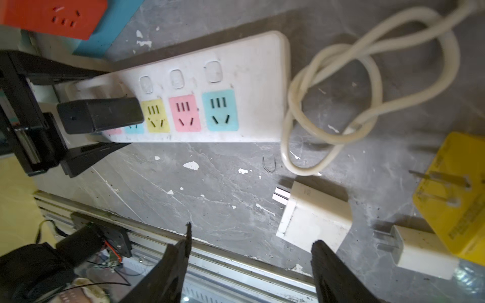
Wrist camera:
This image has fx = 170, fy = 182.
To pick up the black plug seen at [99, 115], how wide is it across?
0.028 m
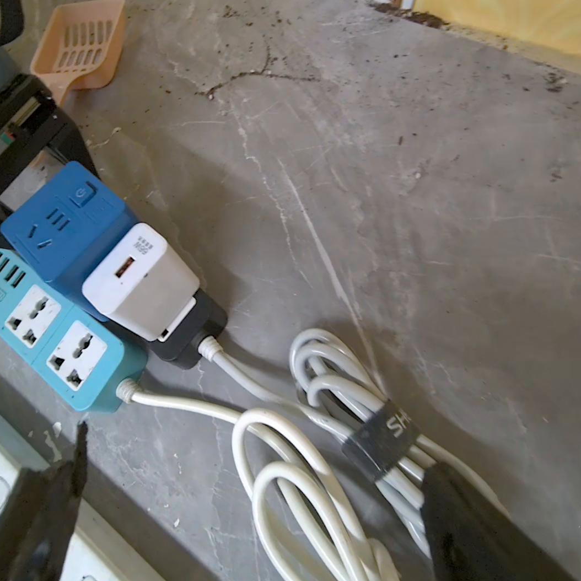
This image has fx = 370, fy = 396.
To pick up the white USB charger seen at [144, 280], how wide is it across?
0.058 m
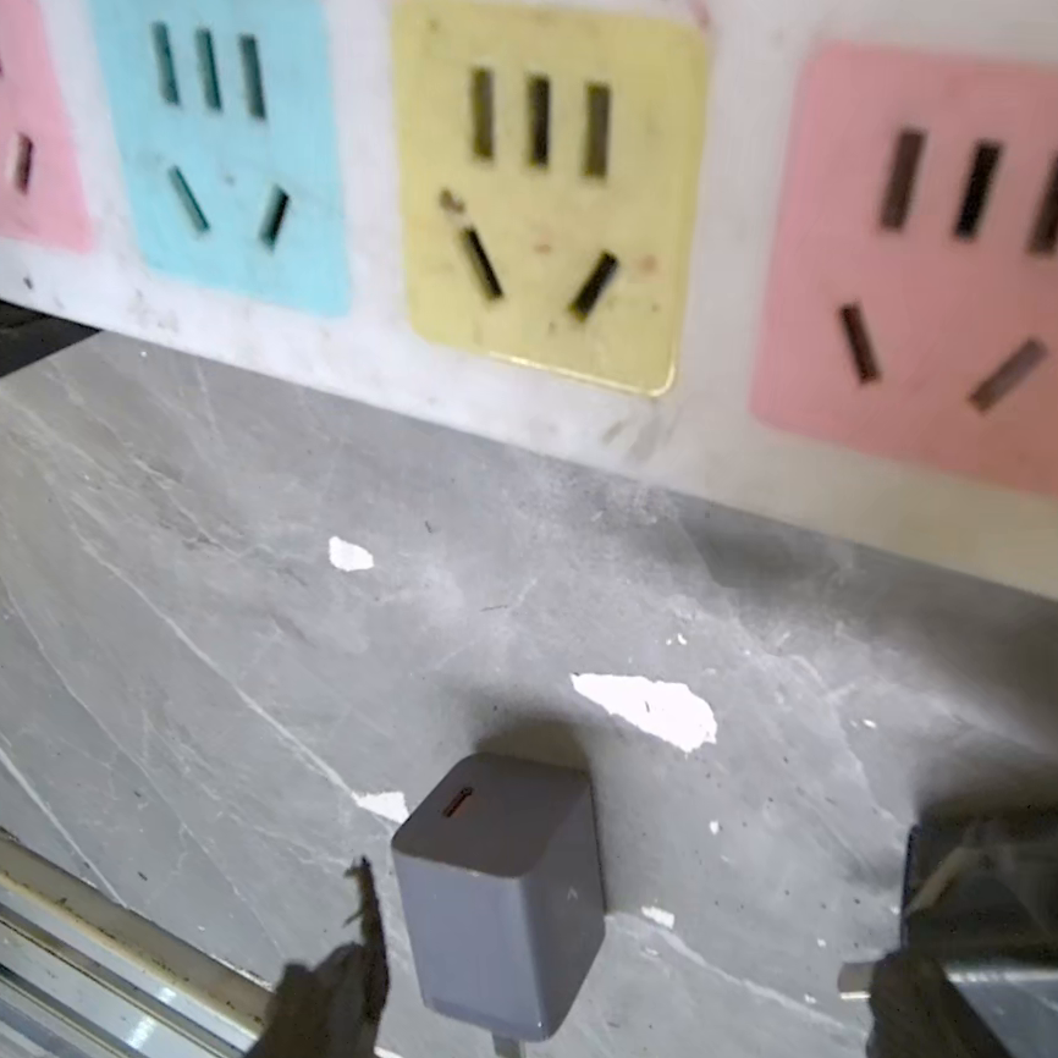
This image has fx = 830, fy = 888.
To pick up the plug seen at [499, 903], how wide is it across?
0.037 m
